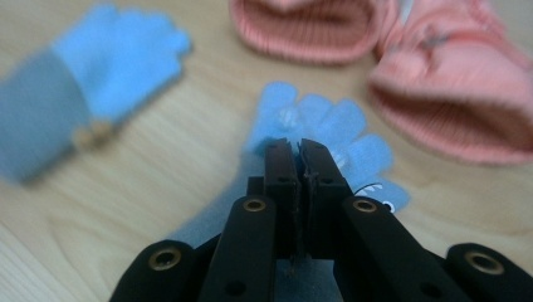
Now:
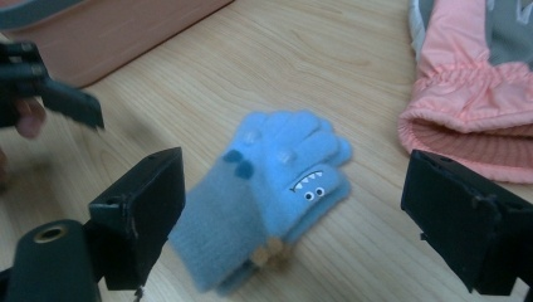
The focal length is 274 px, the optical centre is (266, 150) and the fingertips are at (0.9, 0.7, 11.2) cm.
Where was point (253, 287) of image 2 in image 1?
[63, 172]
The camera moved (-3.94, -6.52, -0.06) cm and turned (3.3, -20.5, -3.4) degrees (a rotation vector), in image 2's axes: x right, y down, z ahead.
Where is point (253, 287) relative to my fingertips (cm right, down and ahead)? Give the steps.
In image 1: (63, 172)
Lens distortion: small
With the camera's turn undone = (63, 172) rotated by (-3.3, 20.5, 3.4) degrees = (186, 176)
Shift in y = 176 − 287 = -111 px
Pixels from centre = 176 − 150 = 26 px
Depth = (focal length × move down − pixels from centre × move ahead) ÷ shift = (274 × (-6.52) − 26 × (-0.06)) ÷ (-111) = (-1786.48 − (-1.56)) ÷ (-111) = -1784.92 ÷ (-111) = 16.1 cm
Right of the camera = (x − centre x) × depth ÷ focal length = (253 − 266) × 16.1 ÷ 274 = -0.8 cm
Down from the camera = (y − centre y) × depth ÷ focal length = (287 − 150) × 16.1 ÷ 274 = 8.1 cm
Offset = (right, down, depth) − fingertips = (-0.8, 8.1, 16.1) − (0.9, 0.7, 11.2) = (-1.7, 7.4, 4.9) cm
If I closed now, would that point be between the fingertips? no
